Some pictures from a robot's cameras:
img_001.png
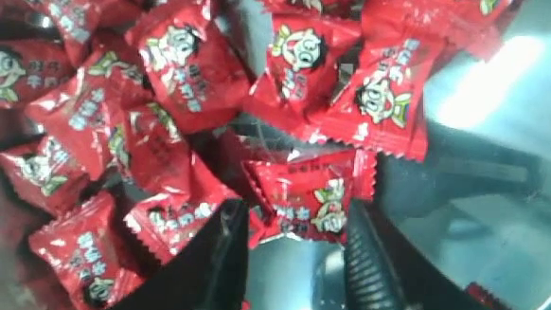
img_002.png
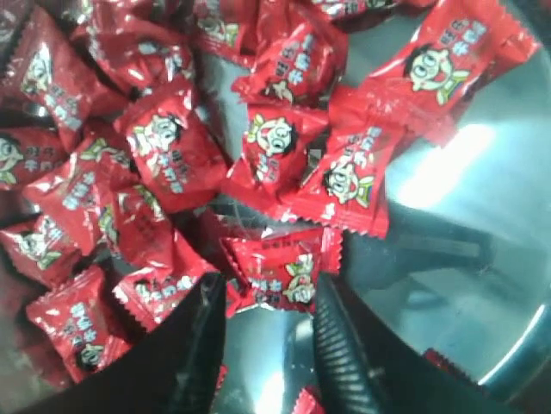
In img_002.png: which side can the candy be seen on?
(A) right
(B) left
(B) left
